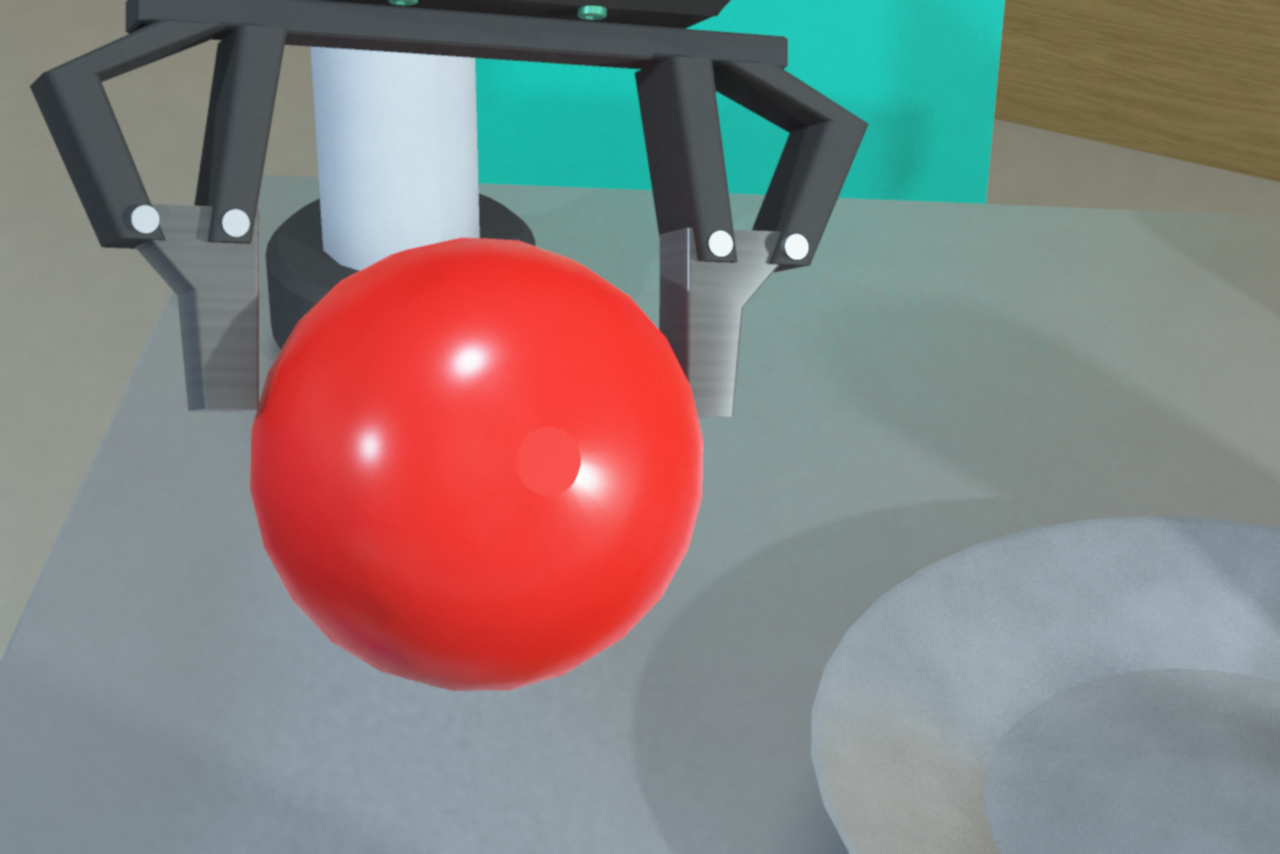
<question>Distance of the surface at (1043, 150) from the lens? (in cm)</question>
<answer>311 cm</answer>
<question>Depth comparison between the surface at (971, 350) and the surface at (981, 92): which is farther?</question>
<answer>the surface at (981, 92)</answer>
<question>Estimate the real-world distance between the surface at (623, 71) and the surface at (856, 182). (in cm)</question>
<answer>21 cm</answer>
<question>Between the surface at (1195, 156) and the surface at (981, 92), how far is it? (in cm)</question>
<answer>110 cm</answer>
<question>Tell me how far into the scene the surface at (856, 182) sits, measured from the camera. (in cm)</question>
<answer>210 cm</answer>
